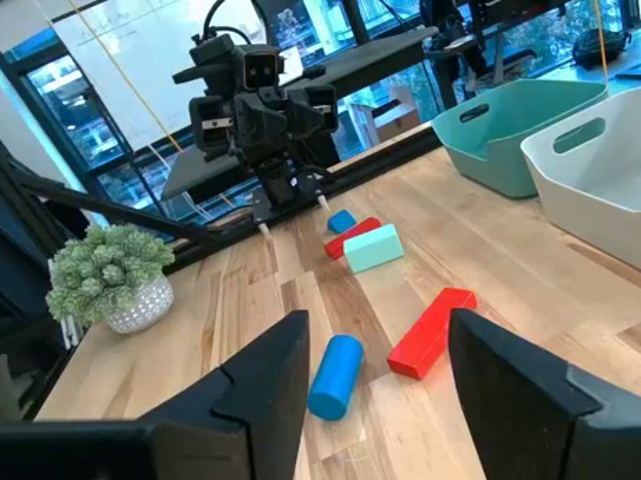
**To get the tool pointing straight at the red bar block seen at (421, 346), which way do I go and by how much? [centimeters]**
4.9cm to the right, 13.3cm down

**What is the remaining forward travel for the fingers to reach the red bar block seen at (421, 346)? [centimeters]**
about 20.1cm

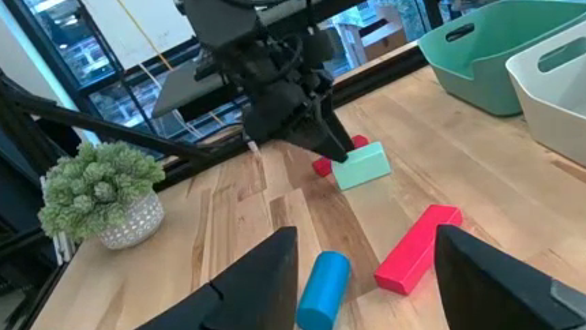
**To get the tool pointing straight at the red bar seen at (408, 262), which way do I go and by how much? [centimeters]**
4.9cm to the right, 13.3cm down

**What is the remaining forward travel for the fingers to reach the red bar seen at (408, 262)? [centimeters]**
about 20.0cm

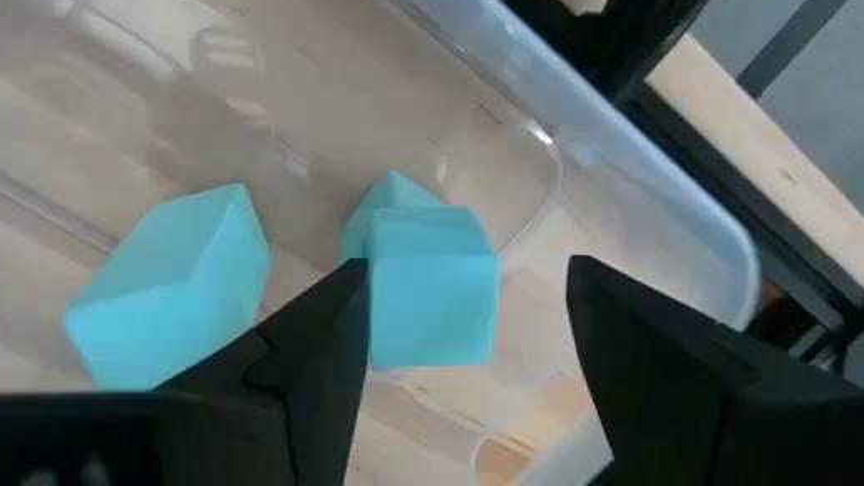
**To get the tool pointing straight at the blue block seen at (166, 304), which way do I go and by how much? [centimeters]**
6.7cm to the left, 1.0cm down

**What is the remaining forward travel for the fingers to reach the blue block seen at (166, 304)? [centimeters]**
about 0.6cm

